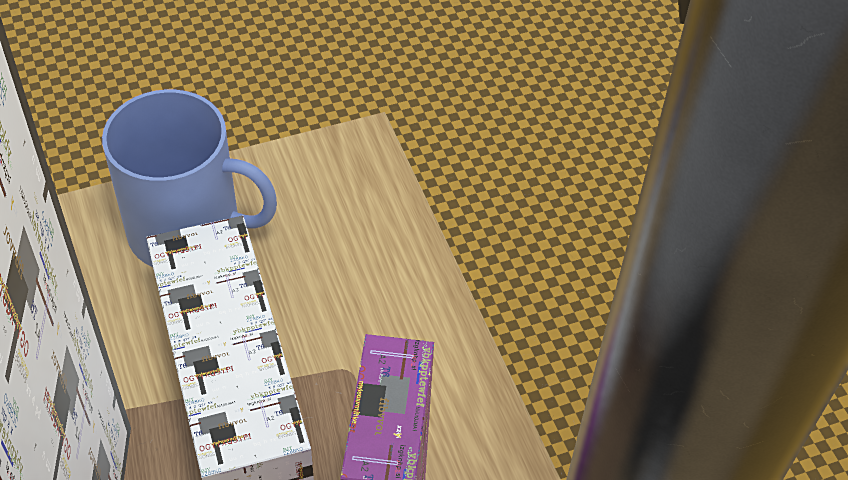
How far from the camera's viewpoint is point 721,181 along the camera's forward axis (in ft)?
0.976

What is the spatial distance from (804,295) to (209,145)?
27.51 inches

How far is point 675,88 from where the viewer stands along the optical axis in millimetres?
309

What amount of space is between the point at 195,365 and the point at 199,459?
6.9 cm

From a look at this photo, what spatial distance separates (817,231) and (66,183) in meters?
2.026

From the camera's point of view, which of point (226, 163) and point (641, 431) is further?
point (226, 163)

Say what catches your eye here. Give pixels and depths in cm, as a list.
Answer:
- mug (173,149): 97.5 cm

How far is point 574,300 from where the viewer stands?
2.074 metres

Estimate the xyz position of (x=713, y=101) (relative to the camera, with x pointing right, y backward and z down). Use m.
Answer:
(0.065, -0.287, -0.031)

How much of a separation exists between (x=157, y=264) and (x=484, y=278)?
124.9 centimetres

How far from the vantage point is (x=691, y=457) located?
39.7 centimetres

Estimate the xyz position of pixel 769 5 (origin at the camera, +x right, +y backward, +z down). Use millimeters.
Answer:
(69, -254, -47)

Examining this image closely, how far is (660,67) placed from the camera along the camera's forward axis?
7.883 feet

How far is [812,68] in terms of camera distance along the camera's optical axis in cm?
25.7

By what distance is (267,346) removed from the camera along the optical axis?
842 millimetres

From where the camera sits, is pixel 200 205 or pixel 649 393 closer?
pixel 649 393

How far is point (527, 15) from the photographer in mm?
2478

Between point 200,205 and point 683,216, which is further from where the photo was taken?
point 200,205
